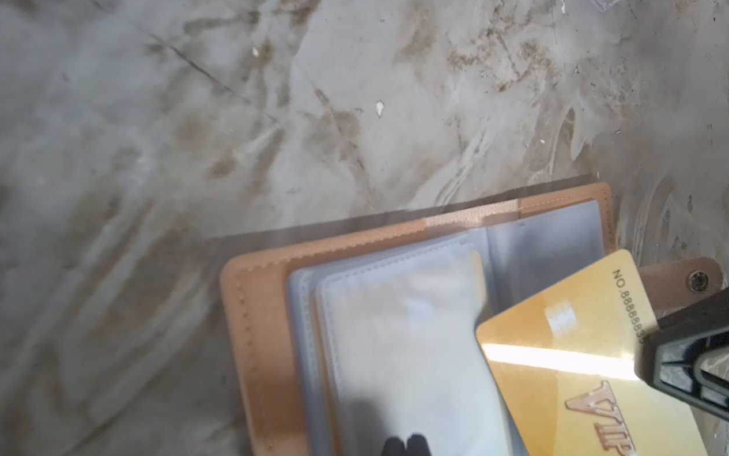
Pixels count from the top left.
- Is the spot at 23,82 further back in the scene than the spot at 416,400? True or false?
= False
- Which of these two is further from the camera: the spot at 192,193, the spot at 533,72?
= spot at 533,72
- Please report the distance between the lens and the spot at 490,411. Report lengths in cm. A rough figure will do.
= 12
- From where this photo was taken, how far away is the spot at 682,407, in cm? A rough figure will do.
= 11
